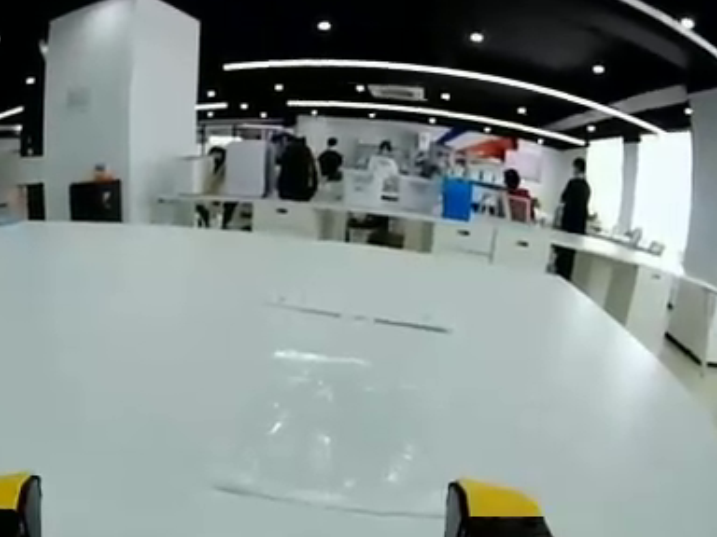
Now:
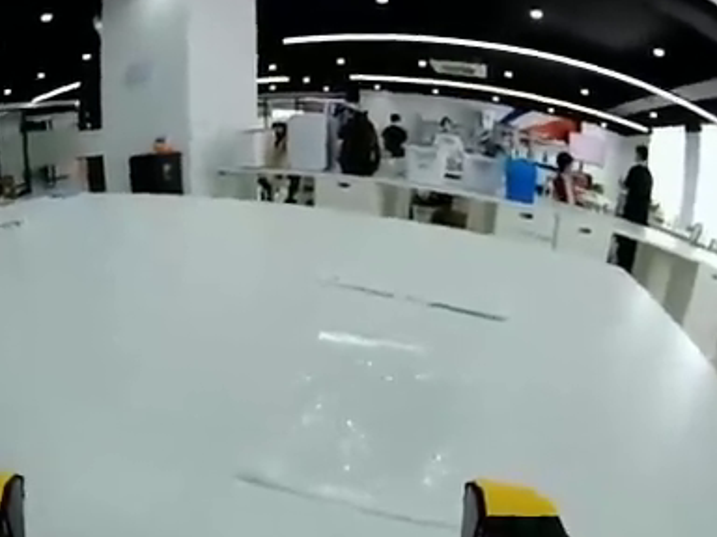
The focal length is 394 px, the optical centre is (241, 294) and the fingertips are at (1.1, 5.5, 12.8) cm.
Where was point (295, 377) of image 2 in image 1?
[255, 394]
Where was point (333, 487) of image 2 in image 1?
[303, 491]
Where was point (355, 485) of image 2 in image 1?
[325, 488]
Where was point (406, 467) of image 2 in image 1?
[372, 468]
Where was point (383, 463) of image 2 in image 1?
[350, 466]
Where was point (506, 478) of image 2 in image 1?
[489, 479]
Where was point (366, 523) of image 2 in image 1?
[340, 521]
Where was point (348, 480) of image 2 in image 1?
[317, 484]
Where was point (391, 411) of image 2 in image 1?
[351, 420]
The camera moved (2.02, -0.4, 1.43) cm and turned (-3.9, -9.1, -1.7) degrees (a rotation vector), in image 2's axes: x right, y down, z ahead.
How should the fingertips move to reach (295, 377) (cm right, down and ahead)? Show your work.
Same point in image 1: (255, 394)
Lens distortion: too large to triangulate
Estimated depth ≈ 35.8 cm
Right of the camera ≈ 5.1 cm
Down from the camera ≈ 7.7 cm
Offset = (right, down, depth) - fingertips = (5.1, 7.7, 35.8) - (1.1, 5.5, 12.8) = (4.0, 2.2, 23.0) cm
Between the fingers? no
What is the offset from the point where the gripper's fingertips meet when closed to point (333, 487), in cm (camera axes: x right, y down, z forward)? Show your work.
Same point in image 1: (303, 491)
Lens distortion: too large to triangulate
Estimated depth ≈ 23.3 cm
Right of the camera ≈ 6.1 cm
Down from the camera ≈ 12.8 cm
Offset = (right, down, depth) - fingertips = (6.1, 12.8, 23.3) - (1.1, 5.5, 12.8) = (5.0, 7.3, 10.5) cm
Between the fingers? no
